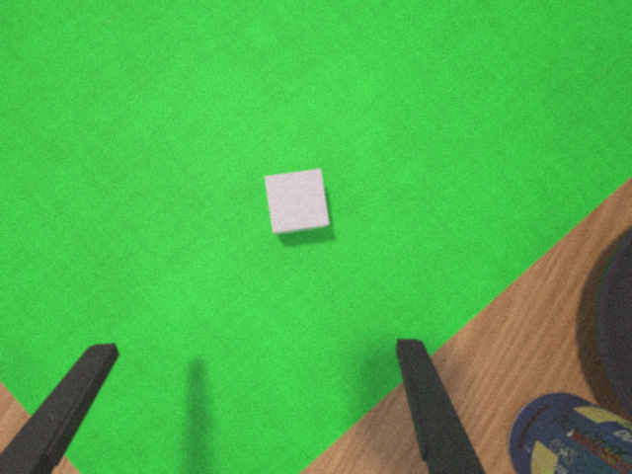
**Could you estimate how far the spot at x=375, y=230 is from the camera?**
About 8 inches from the camera.

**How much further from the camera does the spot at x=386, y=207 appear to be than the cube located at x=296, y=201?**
My estimate is 1 inch.

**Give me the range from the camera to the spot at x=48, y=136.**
It's 8 inches away.

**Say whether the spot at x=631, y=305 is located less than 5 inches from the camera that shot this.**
no

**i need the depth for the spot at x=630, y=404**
Depth: 7 inches.

